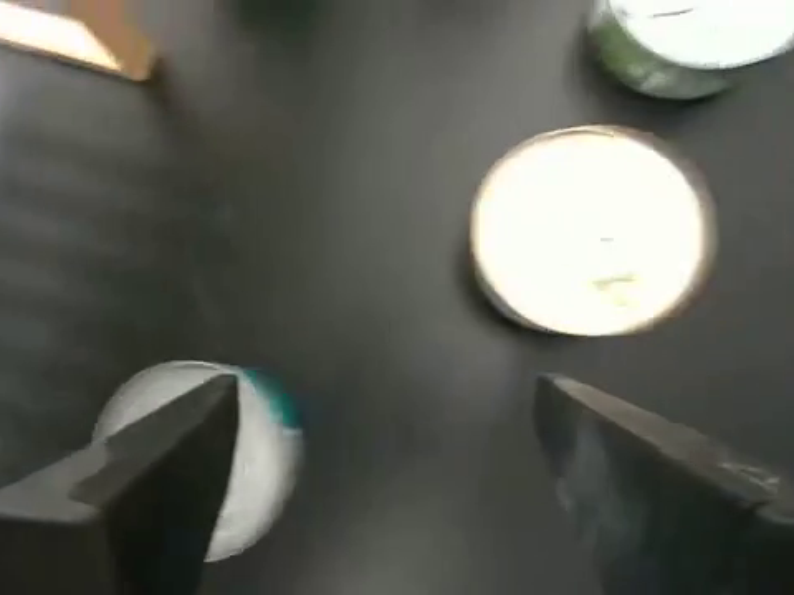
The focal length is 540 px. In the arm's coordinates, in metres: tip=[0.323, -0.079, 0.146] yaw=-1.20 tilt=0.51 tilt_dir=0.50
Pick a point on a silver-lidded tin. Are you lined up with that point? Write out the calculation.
Silver-lidded tin: pixel (675, 47)
Going straight down, the gripper lands at: (385, 390)
Error right in the picture ≈ 0.127 m
Error up in the picture ≈ 0.146 m
Picture right, in the arm's axes = (cos(yaw), sin(yaw)) = (cos(-1.20), sin(-1.20)) = (0.362, -0.932)
Picture up, in the arm's axes = (-sin(yaw), cos(yaw)) = (0.932, 0.362)
Move = error right × picture right + error up × picture up = 0.127 × (0.362, -0.932) + 0.146 × (0.932, 0.362) = (0.182, -0.066) m
Goal = tip + move = (0.323, -0.079) + (0.182, -0.066) = (0.505, -0.145) m
Distance to move = √(0.182² + (-0.066)²) = 0.194 m
Lined up (within 0.02 m)? 0.194 ≥ 0.02, so no
